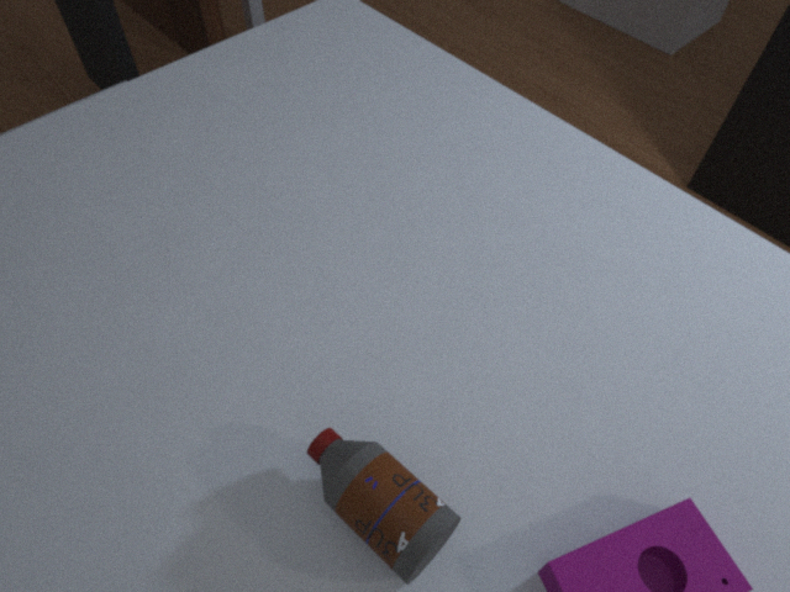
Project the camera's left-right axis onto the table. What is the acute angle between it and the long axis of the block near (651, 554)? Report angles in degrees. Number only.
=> 22
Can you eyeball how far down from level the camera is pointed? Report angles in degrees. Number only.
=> 54
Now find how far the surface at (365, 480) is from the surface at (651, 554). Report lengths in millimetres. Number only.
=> 241
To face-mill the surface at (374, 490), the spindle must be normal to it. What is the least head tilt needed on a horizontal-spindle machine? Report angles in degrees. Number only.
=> 80
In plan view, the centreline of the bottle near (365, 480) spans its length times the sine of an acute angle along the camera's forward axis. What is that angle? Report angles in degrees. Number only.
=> 43
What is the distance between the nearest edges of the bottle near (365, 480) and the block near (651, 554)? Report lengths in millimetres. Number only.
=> 72
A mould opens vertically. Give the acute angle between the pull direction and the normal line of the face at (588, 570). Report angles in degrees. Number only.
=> 0
